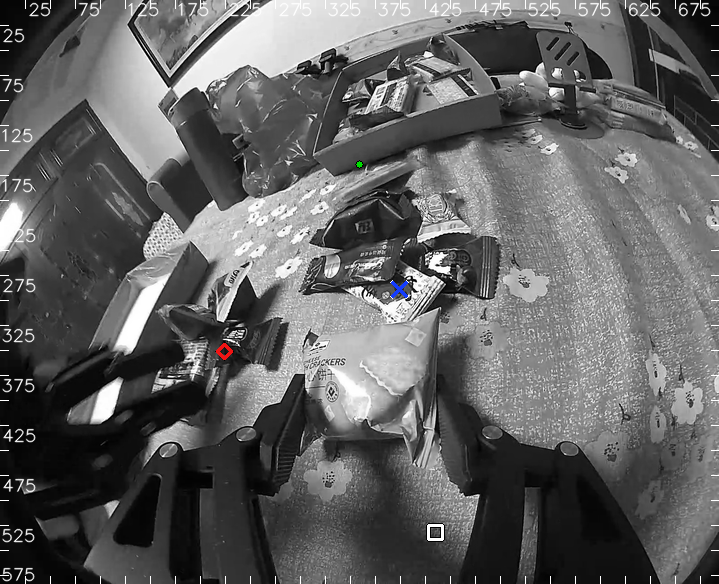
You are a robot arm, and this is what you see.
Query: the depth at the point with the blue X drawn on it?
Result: 14.9 cm
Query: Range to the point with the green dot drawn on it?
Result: 26.9 cm
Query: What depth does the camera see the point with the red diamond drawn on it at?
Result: 18.1 cm
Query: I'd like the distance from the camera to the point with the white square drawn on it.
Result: 8.5 cm
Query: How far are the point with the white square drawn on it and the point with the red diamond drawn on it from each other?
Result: 17.5 cm
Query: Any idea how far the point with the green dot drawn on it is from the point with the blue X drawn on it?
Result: 19.0 cm
